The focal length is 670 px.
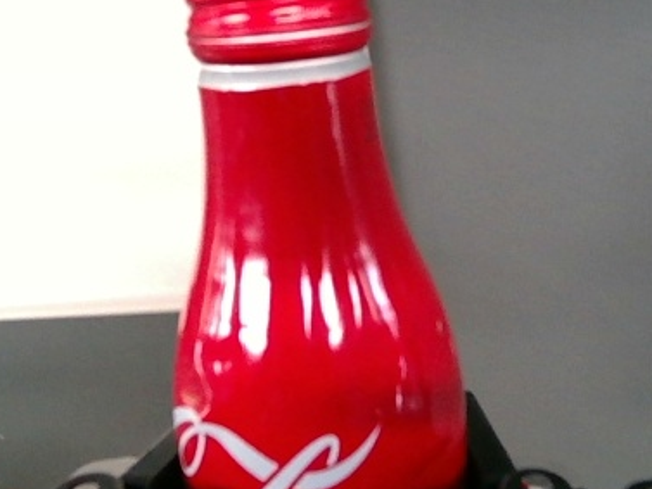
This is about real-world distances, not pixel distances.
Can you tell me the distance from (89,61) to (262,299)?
0.348 m

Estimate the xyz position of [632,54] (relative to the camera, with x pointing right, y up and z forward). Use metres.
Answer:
(0.157, 0.097, 0.324)

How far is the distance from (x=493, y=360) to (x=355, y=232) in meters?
0.321

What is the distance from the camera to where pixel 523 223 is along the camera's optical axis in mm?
365

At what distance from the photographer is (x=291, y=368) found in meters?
0.097

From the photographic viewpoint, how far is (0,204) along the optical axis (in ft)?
1.455

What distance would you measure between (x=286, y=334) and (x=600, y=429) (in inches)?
13.90

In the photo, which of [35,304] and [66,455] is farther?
[66,455]

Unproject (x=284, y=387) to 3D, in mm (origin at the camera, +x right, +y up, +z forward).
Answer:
(-6, -20, 97)

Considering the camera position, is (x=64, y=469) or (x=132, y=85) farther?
(x=64, y=469)

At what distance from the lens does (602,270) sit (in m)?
0.362

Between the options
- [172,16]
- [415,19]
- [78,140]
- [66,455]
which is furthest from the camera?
[66,455]

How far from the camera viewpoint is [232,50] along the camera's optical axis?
90 millimetres

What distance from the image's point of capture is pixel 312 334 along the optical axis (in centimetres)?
9.6

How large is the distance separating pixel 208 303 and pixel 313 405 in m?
0.022

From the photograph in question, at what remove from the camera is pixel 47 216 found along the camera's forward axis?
438mm

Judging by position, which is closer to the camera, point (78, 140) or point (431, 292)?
point (431, 292)

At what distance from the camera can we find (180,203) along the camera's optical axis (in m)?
0.412

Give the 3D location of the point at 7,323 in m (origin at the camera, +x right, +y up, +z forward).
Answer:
(-0.216, -0.053, 0.473)

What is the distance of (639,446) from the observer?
1.278 feet

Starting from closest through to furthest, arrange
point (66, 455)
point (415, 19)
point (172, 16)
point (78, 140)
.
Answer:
point (415, 19) < point (172, 16) < point (78, 140) < point (66, 455)

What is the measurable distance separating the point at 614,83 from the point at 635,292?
0.383 ft

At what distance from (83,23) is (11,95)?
0.227ft
